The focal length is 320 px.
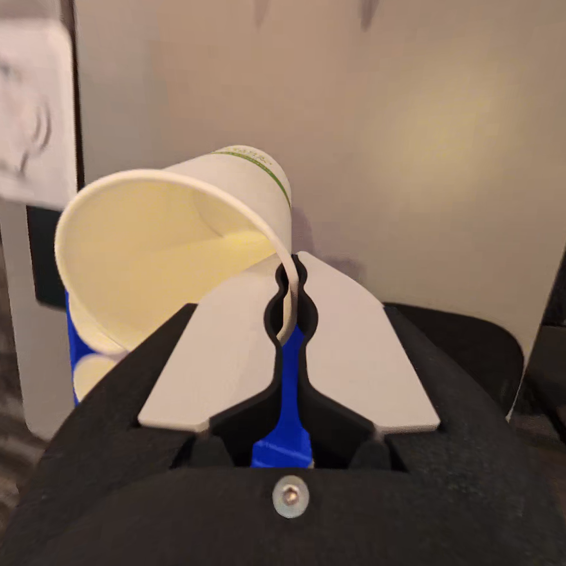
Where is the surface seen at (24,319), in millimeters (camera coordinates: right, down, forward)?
(-439, 61, 561)

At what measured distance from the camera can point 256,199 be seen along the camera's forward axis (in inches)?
4.32

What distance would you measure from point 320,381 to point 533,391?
1.189 metres

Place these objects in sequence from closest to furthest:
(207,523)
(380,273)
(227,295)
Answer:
(207,523) < (227,295) < (380,273)

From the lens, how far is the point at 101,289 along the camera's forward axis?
0.437ft

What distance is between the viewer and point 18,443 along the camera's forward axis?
202.8 centimetres

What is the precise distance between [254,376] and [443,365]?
0.151 ft

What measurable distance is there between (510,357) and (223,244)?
313 mm

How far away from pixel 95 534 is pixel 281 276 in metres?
0.080

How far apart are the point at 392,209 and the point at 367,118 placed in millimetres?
96

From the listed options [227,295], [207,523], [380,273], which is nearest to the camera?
[207,523]

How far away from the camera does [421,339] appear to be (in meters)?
0.084

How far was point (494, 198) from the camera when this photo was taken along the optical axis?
0.295m

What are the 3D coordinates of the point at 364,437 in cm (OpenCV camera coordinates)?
(1.7, 3.1, 6.4)

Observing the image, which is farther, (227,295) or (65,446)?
(227,295)

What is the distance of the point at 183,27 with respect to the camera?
35.2 centimetres

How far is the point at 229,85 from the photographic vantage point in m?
0.351

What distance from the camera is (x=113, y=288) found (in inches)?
5.38

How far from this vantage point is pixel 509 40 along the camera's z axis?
10.33 inches

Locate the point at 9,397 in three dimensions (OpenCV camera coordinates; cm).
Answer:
(-158.9, 66.2, 193.9)

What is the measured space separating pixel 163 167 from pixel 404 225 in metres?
0.302

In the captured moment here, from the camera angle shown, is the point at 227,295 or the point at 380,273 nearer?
the point at 227,295
